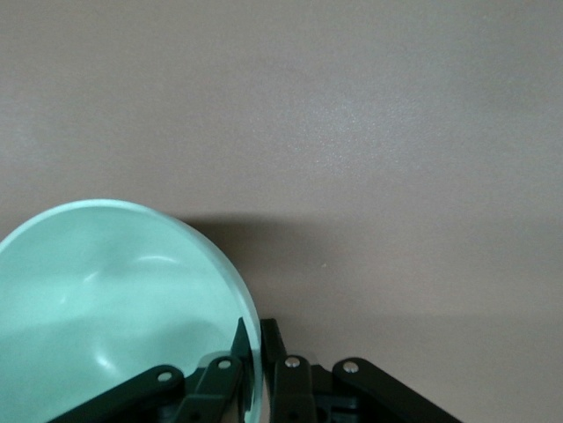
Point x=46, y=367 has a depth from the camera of 6 inches.
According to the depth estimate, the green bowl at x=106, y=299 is 7 inches from the camera.
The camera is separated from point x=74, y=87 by 7 inches.
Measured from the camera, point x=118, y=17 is 7 inches away.
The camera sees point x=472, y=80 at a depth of 7 inches.
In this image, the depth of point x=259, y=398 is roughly 5 inches.
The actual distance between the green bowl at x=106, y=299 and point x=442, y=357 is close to 7 inches.
